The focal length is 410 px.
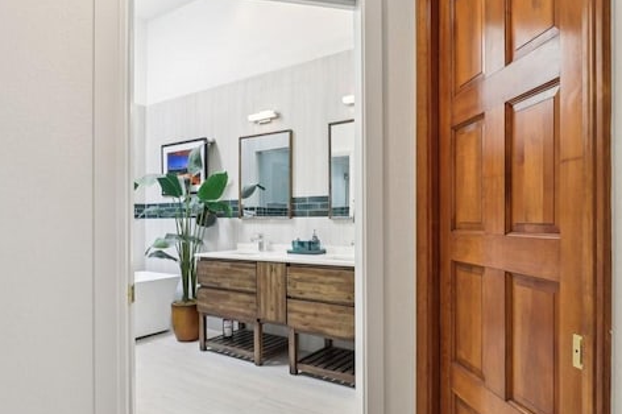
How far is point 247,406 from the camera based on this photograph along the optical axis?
260cm

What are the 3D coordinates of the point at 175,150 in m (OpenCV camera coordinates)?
(-1.50, -0.62, 4.74)

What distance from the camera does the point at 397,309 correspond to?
4.94ft

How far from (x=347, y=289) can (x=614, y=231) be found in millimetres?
2203

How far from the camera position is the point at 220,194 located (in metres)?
3.92

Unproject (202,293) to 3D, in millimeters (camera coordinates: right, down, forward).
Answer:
(-943, 766, 3628)

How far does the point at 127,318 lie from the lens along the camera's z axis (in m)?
1.39

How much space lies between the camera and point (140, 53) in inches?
199

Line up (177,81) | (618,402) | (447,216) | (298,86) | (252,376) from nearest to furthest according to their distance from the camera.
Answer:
(618,402) → (447,216) → (252,376) → (298,86) → (177,81)

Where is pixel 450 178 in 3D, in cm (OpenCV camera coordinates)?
(47, -9, 135)

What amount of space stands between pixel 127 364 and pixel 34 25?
3.63 ft

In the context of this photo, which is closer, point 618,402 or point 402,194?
point 618,402

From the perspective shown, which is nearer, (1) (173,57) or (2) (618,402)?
(2) (618,402)

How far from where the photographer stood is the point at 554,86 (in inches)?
33.7

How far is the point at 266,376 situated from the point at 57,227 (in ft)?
7.21

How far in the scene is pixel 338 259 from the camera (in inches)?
124

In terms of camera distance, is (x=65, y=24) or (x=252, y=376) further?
(x=252, y=376)

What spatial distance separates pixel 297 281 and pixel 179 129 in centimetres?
260

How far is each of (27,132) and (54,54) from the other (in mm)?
257

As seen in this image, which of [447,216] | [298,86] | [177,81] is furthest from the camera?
[177,81]

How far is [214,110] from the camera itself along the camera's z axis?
4.40 metres

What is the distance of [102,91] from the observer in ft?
4.52

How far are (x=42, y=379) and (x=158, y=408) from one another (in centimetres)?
151
